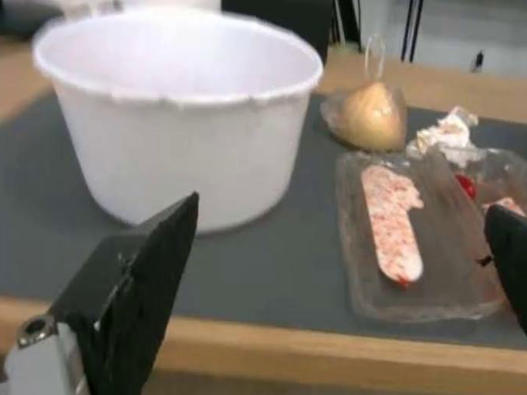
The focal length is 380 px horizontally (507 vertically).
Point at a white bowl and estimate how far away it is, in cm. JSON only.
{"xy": [184, 101], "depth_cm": 22.8}
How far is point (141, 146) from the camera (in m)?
0.248
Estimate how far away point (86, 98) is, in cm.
23.8
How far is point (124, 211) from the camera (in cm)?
28.2
